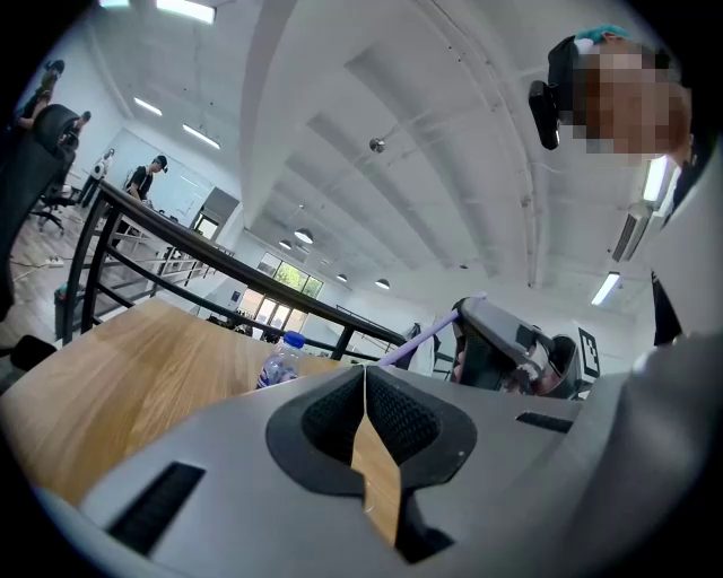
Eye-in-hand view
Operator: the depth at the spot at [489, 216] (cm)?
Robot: It's roughly 290.6 centimeters from the lens.
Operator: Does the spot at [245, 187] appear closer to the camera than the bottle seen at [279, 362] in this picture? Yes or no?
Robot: no
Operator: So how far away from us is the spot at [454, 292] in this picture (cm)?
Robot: About 552.8 centimeters from the camera.
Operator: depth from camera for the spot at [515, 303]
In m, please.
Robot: That's 3.942 meters.
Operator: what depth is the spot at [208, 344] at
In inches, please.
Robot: That's 15.9 inches.
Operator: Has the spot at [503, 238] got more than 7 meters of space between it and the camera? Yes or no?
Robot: no
